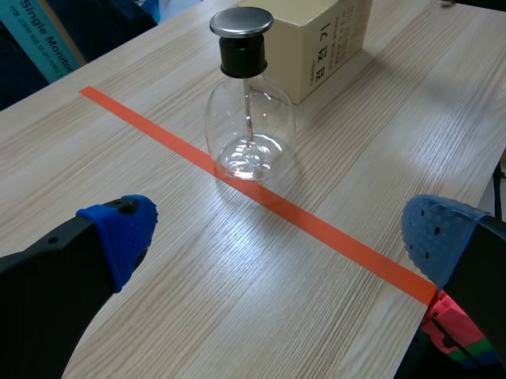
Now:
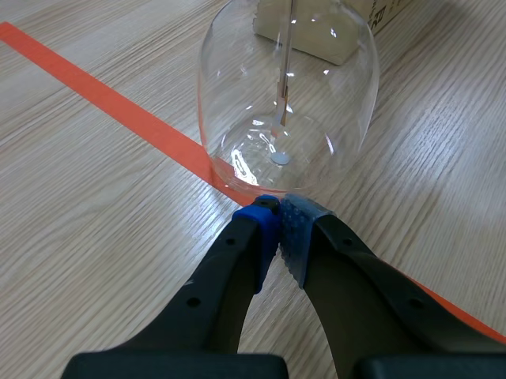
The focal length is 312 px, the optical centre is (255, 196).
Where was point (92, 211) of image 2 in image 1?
[150, 191]
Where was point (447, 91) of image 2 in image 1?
[361, 118]
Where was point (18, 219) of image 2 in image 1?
[111, 196]
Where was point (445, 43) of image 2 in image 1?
[366, 87]
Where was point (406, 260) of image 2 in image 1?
[318, 210]
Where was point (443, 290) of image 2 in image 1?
[335, 224]
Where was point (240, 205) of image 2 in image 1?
[230, 186]
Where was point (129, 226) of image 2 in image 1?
[170, 198]
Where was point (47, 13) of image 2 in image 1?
[115, 79]
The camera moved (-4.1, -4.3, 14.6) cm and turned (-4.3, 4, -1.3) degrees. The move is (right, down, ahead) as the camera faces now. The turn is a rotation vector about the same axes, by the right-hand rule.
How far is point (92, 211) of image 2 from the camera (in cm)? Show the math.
Same point in image 1: (150, 191)
Lens distortion: small
Without the rotation = (150, 191) rotated by (4.3, -4, 1.3) degrees = (125, 164)
Disparity in y = 164 − 211 = -47 px
Pixels from centre = 164 − 196 = -32 px
Depth = (focal length × move down − pixels from centre × move ahead) / disparity = (312 × (-4.3) − (-32) × 14.6) / (-47) = (-1341.6 − (-467.2)) / (-47) = -874.4 / (-47) = 18.6 cm
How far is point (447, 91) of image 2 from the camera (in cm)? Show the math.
Same point in image 1: (361, 118)
Lens distortion: small
Without the rotation = (361, 118) rotated by (4.3, -4, 1.3) degrees = (341, 97)
Disparity in x = 341 − 447 = -106 px
Pixels from centre = 341 − 255 = 86 px
Depth = (focal length × move right − pixels from centre × move ahead) / disparity = (312 × (-4.1) − 86 × 14.6) / (-106) = (-1279.2 − 1255.6) / (-106) = -2534.8 / (-106) = 23.9 cm
